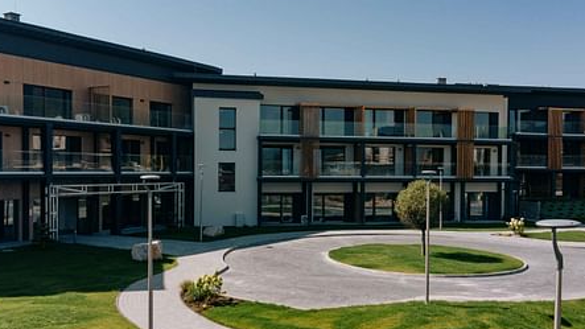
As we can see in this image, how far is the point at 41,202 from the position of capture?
30169 millimetres

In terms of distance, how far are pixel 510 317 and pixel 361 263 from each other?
8982 mm

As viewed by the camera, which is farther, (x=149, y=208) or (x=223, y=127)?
(x=223, y=127)

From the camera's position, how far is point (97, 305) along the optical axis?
16043mm

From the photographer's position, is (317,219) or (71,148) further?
(317,219)

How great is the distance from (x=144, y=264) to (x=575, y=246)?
77.9 feet

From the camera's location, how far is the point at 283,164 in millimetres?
38580

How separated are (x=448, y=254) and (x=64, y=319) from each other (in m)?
17.9

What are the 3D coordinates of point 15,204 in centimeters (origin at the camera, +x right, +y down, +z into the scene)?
(-1540, 221, 3023)

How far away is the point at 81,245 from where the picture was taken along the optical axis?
2788 cm

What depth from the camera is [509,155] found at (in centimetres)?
4175

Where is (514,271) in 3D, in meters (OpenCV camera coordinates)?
(9.52, 4.59, 21.97)

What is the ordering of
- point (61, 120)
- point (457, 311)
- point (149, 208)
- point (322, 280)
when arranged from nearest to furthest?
point (149, 208)
point (457, 311)
point (322, 280)
point (61, 120)

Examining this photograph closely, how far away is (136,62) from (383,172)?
19.2m

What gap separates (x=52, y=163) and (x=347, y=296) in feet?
63.8

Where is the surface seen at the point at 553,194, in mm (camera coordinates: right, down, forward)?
(23299, 2708, 45442)

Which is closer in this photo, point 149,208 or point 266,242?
point 149,208

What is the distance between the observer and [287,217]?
130 feet

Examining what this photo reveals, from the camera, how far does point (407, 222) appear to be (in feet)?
79.4

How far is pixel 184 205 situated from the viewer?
37.7 meters

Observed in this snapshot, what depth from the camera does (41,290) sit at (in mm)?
18021

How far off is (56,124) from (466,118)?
2858cm

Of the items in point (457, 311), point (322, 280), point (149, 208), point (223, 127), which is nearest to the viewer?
point (149, 208)
